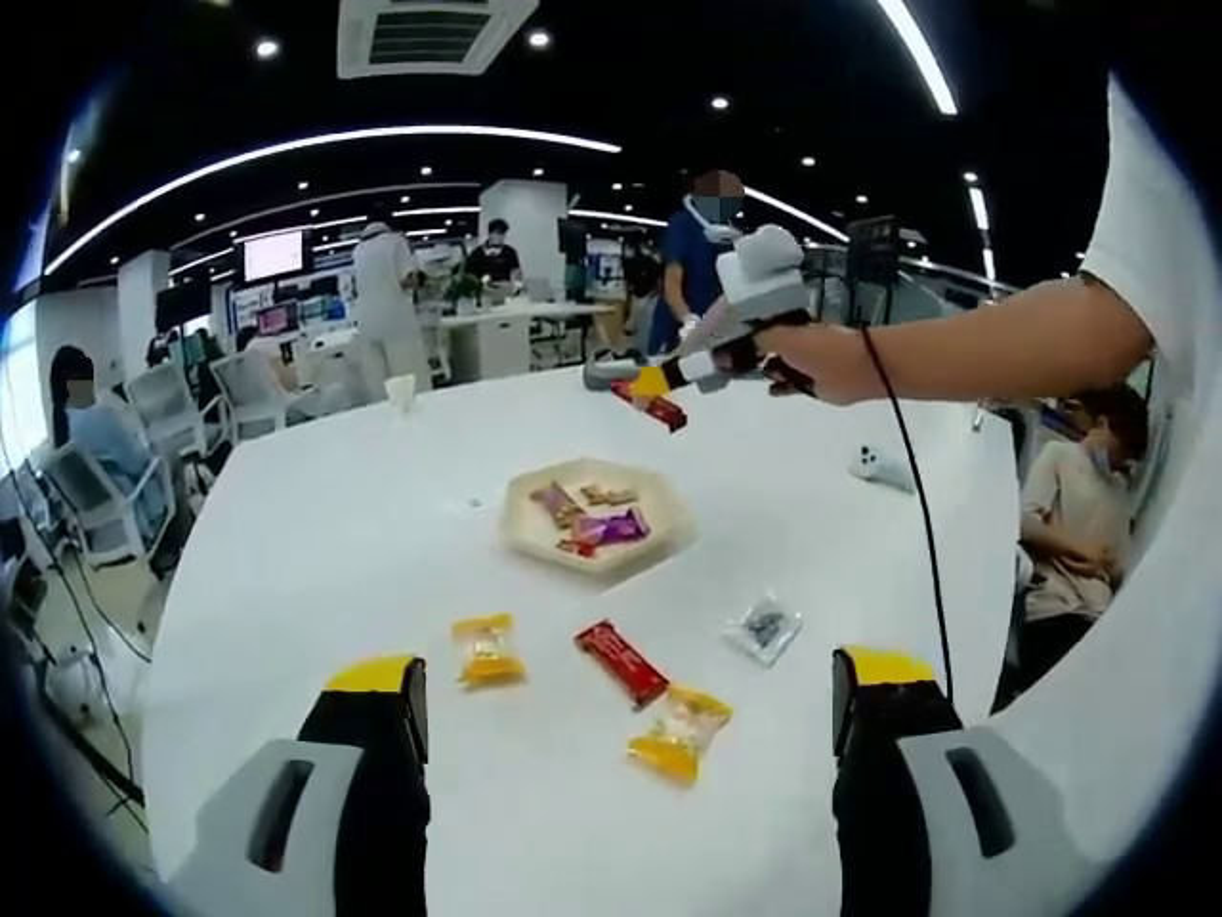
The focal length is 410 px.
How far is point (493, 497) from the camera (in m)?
0.514
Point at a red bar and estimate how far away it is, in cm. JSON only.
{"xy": [621, 663], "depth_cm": 28.5}
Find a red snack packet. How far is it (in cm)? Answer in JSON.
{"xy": [652, 404], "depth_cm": 38.7}
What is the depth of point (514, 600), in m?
0.355
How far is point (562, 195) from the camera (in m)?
4.925
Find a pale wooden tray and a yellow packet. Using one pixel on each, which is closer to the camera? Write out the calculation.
Pale wooden tray: pixel (526, 545), depth ~ 40.1 cm
Yellow packet: pixel (485, 650), depth ~ 27.9 cm
Comparison: 27.9 < 40.1
Answer: yellow packet
